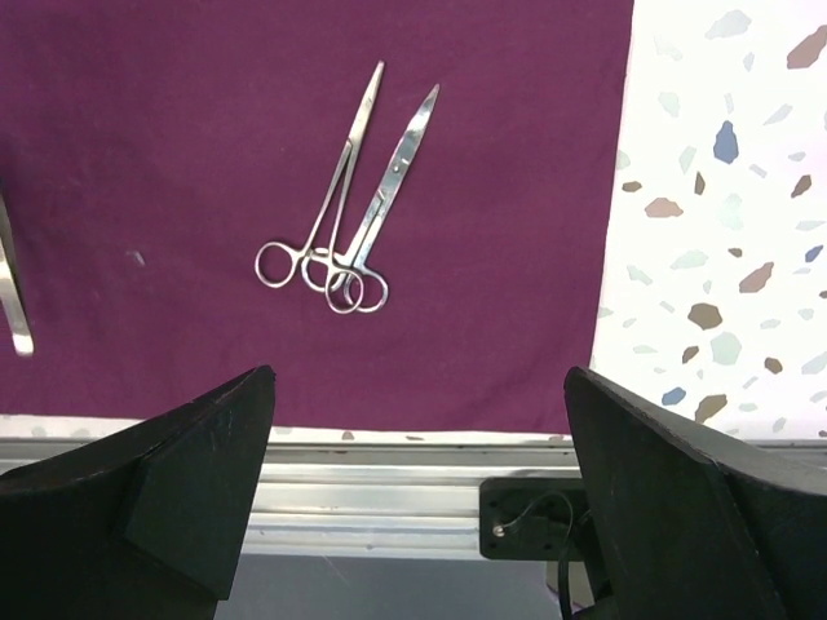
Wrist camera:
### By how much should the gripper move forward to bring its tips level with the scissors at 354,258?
13.9 centimetres

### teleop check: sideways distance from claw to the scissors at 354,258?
left 4.0 centimetres

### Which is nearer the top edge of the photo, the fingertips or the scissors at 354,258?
the scissors at 354,258

